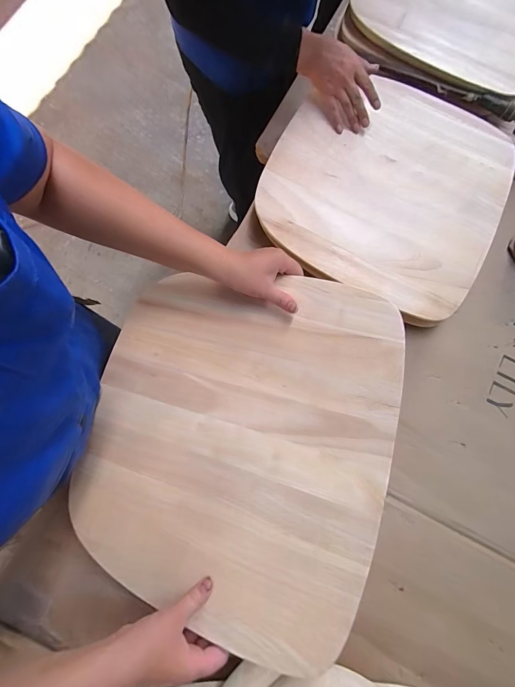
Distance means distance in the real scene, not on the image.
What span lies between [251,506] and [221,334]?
0.737 feet

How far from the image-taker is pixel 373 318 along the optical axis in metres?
0.40

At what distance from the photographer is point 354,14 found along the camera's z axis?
640mm

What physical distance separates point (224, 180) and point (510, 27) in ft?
2.72

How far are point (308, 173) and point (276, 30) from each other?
0.23 meters

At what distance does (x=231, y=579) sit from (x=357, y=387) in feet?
0.86

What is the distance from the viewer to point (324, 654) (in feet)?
1.08

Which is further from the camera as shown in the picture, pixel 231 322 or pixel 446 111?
pixel 446 111

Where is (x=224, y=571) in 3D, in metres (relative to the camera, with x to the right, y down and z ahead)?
(-0.036, 0.264, 0.383)

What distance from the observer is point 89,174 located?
36.2 centimetres

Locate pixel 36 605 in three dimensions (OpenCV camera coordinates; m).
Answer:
(-0.297, 0.354, 0.462)

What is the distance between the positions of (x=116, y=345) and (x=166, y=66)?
1.83m

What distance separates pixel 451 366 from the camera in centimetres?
57.0

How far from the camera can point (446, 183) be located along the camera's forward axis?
579 mm

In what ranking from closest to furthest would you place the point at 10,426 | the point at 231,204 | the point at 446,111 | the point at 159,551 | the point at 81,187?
the point at 10,426 < the point at 81,187 < the point at 159,551 < the point at 446,111 < the point at 231,204

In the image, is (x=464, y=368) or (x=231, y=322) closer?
(x=231, y=322)

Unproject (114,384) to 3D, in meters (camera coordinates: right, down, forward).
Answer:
(-0.211, 0.062, 0.502)

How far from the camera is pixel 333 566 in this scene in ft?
1.14

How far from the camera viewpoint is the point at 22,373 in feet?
0.79

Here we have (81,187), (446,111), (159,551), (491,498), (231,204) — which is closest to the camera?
(81,187)

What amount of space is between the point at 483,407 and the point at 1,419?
2.161ft

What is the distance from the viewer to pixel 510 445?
543mm

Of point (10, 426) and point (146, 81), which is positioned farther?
point (146, 81)
